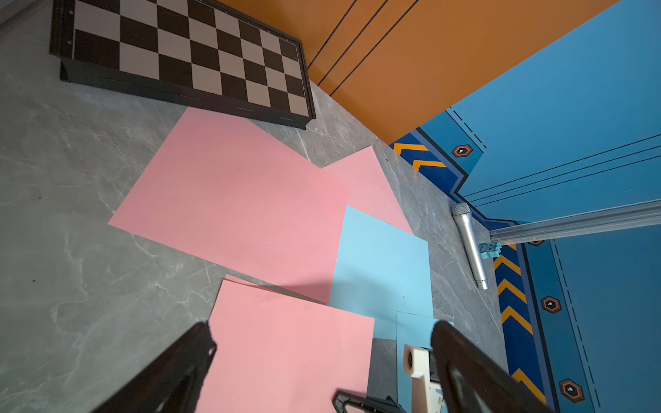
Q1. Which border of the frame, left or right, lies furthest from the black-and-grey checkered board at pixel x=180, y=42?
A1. right

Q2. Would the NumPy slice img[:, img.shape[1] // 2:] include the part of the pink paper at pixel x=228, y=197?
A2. no

